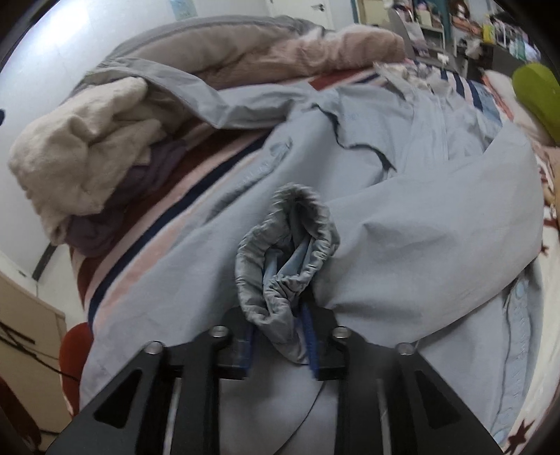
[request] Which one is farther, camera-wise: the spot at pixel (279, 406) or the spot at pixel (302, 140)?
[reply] spot at pixel (302, 140)
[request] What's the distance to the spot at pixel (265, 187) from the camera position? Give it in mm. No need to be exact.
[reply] 139
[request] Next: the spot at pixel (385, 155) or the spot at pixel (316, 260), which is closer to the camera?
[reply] spot at pixel (316, 260)
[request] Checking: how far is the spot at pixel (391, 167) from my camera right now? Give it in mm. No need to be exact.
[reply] 204
